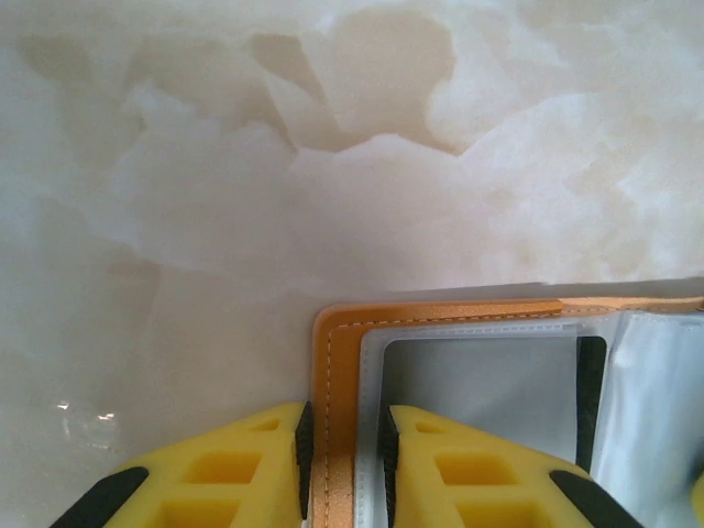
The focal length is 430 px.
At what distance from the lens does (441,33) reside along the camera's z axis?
0.085m

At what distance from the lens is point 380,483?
3.98 inches

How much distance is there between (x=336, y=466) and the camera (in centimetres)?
9.7

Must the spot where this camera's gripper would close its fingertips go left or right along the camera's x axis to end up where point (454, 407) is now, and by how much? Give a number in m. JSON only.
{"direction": "right", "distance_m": 0.026}

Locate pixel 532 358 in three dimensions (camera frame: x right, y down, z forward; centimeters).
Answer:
(4.6, 2.2, 10.6)

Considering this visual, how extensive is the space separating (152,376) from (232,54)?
0.204 ft

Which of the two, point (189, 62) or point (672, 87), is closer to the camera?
point (189, 62)

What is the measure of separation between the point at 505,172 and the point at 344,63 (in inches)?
1.64

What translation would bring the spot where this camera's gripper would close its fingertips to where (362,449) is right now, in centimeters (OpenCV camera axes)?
(0.3, 0.7, 0.4)

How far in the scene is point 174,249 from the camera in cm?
8.0

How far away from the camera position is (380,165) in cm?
8.7

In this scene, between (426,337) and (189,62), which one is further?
(426,337)

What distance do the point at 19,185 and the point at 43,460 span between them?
0.052 meters

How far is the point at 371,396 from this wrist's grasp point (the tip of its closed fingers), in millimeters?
8

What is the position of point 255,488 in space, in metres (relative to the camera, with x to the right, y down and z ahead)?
(-0.012, 0.030, 0.059)

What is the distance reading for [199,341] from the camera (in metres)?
0.085

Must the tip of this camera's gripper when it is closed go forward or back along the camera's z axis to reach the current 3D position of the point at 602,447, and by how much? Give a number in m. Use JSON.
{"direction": "forward", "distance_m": 0.021}

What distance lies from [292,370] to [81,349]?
40mm

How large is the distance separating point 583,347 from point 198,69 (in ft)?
0.353

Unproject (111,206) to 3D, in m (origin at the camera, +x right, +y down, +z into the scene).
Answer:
(-0.041, -0.011, 0.076)

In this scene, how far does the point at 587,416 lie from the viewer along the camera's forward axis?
0.367 feet

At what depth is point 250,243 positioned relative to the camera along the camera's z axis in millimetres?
84

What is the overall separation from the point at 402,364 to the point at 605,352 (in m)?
0.057

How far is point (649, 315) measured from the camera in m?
0.112
